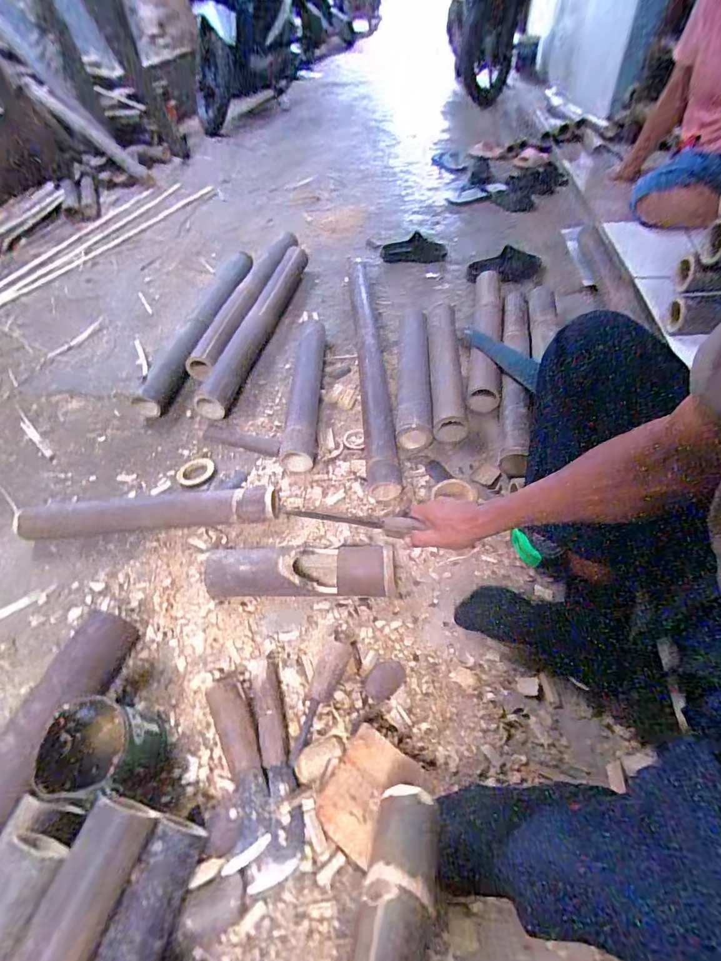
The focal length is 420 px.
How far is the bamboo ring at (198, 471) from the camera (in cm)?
88.8
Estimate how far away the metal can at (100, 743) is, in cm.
53.1
